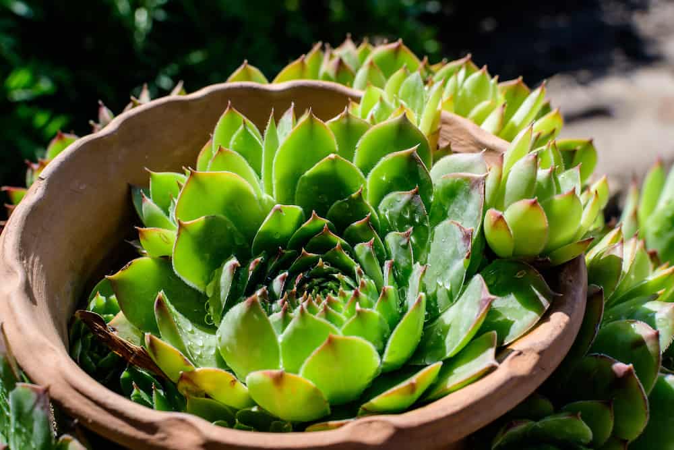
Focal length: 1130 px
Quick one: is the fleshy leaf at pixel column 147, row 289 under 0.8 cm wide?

No

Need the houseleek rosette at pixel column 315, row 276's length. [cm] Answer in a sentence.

My estimate is 11.3 cm.

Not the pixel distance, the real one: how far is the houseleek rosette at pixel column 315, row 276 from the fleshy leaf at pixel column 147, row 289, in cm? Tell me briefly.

Somewhere around 4.3 cm.

